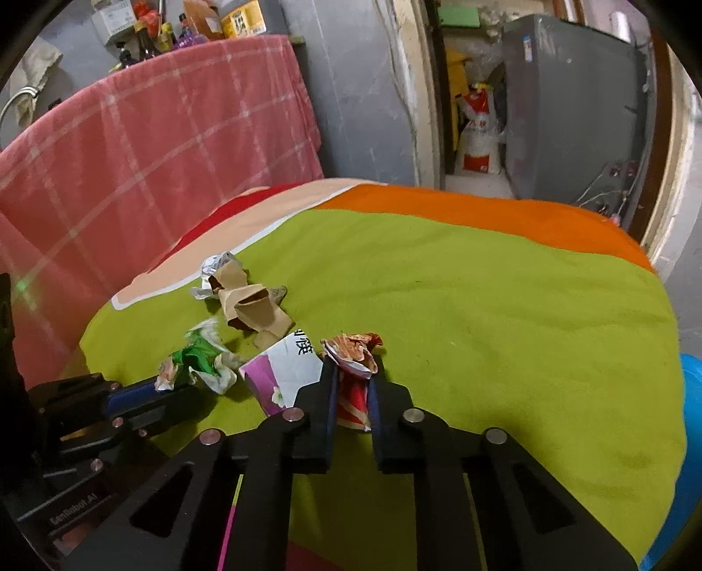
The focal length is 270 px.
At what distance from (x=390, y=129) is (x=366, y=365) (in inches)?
22.78

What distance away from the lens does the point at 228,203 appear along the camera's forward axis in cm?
32.1

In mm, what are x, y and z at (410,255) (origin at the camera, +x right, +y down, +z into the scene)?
(41, -24, 171)

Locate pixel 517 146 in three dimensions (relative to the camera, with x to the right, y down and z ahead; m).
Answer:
(0.733, -0.633, 0.865)

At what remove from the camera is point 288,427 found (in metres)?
0.072

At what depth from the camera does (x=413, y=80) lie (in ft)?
1.369

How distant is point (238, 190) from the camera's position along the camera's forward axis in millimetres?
369

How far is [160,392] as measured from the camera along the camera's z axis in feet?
0.343

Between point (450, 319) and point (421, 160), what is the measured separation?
54.7 cm

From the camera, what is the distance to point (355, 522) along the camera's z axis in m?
0.079

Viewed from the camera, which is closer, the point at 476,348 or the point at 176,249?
the point at 476,348

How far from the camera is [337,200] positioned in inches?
9.53

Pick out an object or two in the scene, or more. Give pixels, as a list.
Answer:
- red checked blanket (132, 154)

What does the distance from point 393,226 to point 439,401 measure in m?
0.130

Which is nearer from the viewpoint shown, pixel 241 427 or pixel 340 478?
pixel 340 478

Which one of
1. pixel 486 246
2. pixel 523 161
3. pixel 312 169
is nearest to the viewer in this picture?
pixel 486 246

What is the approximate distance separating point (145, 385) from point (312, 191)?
0.241 m

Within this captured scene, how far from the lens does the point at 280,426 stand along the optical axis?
0.236ft
